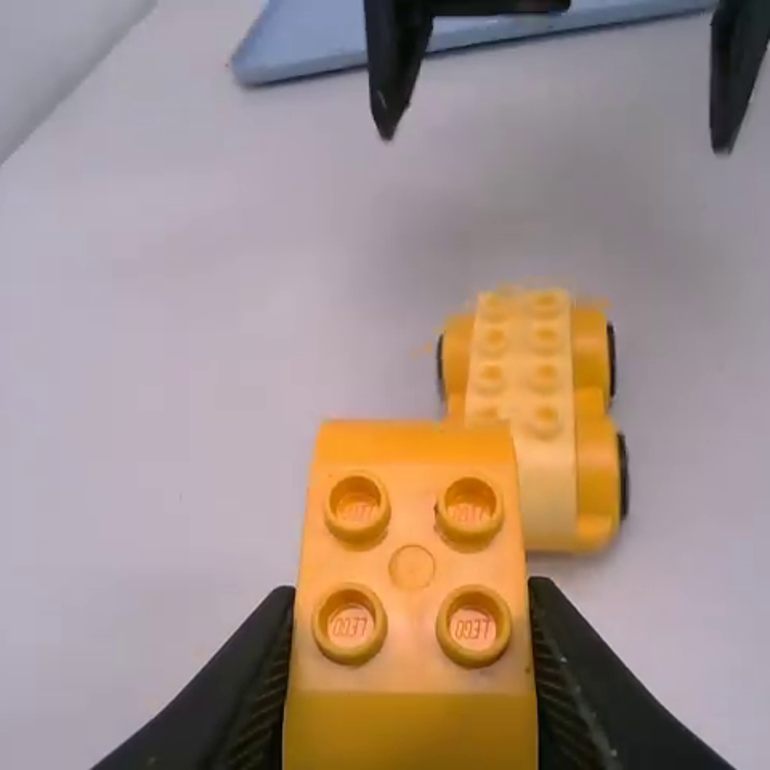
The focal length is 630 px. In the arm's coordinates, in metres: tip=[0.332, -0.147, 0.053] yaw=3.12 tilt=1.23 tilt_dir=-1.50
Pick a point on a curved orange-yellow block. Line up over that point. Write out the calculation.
Curved orange-yellow block: pixel (413, 563)
Spot straight below the gripper: (411, 618)
Error right in the picture ≈ 0.004 m
Error up in the picture ≈ 0.003 m
Picture right, in the arm's axes = (cos(yaw), sin(yaw)) = (cos(3.12), sin(3.12)) = (-1.000, 0.022)
Picture up, in the arm's axes = (-sin(yaw), cos(yaw)) = (-0.022, -1.000)
Move = error right × picture right + error up × picture up = 0.004 × (-1.000, 0.022) + 0.003 × (-0.022, -1.000) = (-0.004, -0.003) m
Goal = tip + move = (0.332, -0.147) + (-0.004, -0.003) = (0.328, -0.150) m
Distance to move = √((-0.004)² + (-0.003)²) = 0.005 m
Lined up before moving (within 0.02 m)? 0.005 < 0.02, so yes
